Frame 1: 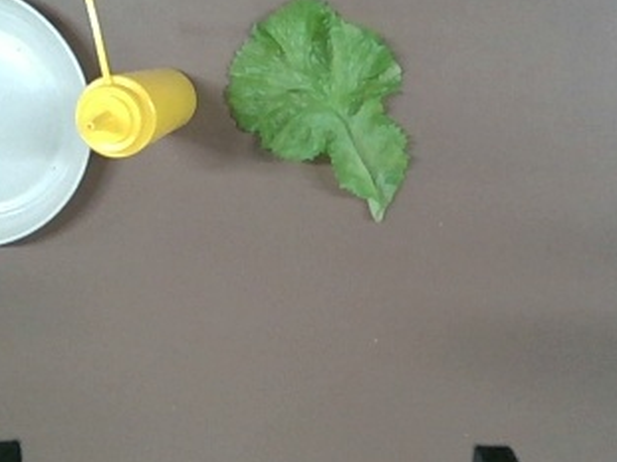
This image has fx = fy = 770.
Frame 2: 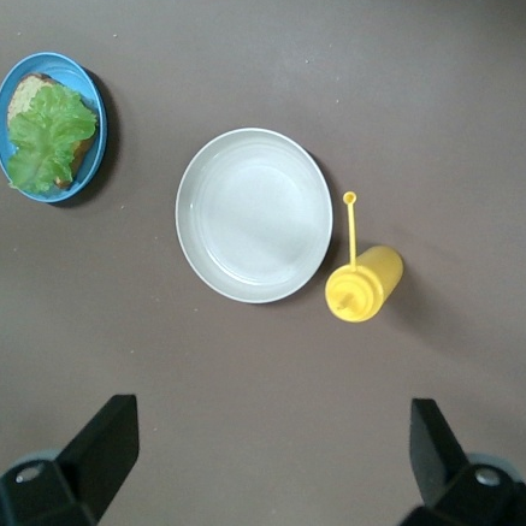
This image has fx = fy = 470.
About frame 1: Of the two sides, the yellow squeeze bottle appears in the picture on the left.
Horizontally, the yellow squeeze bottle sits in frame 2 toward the right.
